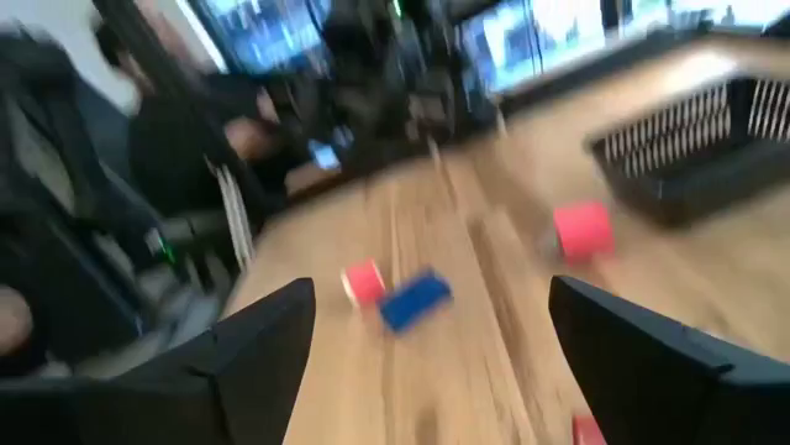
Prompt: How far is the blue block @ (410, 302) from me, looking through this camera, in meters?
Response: ~0.351m

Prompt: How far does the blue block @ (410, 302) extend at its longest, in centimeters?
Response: ~6.3cm

